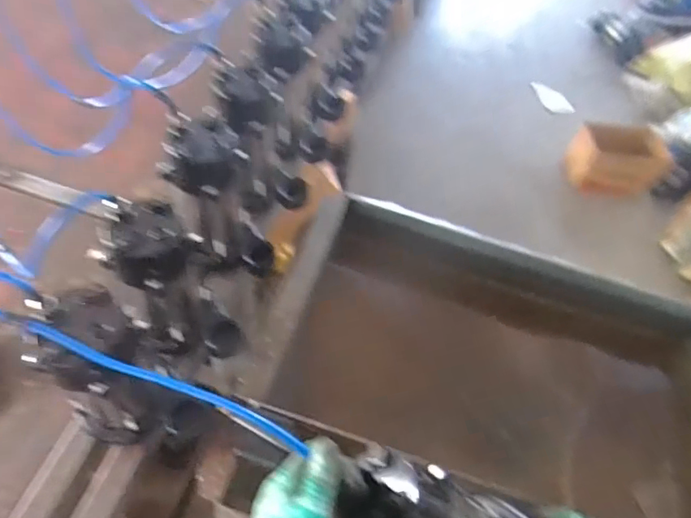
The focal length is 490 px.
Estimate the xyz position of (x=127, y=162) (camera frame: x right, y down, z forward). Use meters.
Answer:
(-0.367, -0.162, 0.814)

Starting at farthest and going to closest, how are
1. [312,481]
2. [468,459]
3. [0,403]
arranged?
[468,459] → [0,403] → [312,481]

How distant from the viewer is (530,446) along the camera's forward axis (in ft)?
2.814

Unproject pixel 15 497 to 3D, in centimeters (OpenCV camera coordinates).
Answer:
(-38.7, 27.9, 56.3)

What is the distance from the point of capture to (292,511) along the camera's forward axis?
372 millimetres

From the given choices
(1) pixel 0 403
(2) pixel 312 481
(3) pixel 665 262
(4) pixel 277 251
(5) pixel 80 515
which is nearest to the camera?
(2) pixel 312 481

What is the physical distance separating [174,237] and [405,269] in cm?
54.6

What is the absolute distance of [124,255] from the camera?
1.687ft

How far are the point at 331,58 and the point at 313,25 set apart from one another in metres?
0.193

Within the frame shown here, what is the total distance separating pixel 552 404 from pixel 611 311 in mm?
208

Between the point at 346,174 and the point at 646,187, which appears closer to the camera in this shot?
the point at 346,174

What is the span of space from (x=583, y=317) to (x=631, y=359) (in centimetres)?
11.7

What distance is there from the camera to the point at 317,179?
2.842ft

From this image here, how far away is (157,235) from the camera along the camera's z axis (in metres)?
0.529

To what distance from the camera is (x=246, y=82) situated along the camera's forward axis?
0.700 m

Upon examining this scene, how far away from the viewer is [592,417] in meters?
1.018

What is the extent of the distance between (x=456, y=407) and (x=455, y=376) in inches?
2.36

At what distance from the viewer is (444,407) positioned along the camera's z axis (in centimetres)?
97.0

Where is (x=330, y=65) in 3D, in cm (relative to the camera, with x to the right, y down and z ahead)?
(-3.4, -41.9, 106.4)

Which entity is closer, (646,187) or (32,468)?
(32,468)

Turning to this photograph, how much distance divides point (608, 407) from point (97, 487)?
91.9cm

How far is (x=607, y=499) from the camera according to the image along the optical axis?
100.0cm

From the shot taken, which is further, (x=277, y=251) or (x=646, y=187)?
(x=646, y=187)
